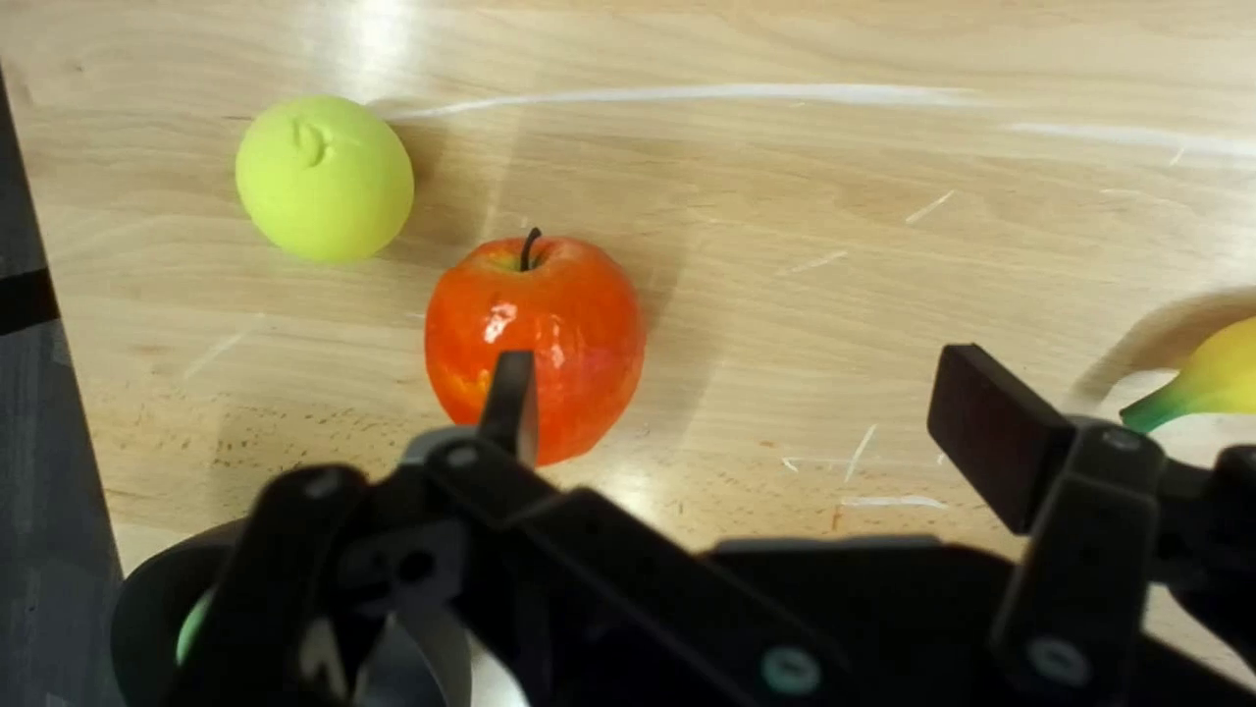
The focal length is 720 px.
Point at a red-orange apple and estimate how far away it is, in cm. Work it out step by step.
Position in the image: (549, 314)
Opposite edges: (436, 286), (634, 392)
Size in the image = √((634 - 436)² + (392 - 286)²) = 225 px
Actual size ≈ 7.8 cm
Distance = focal length · actual size / size in the image = 720 · 7.8 / 225 = 25.0 cm
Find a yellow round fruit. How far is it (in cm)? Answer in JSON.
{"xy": [323, 182], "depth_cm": 24.2}
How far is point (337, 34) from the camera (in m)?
0.282
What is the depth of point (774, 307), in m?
0.282
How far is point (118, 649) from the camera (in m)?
0.331
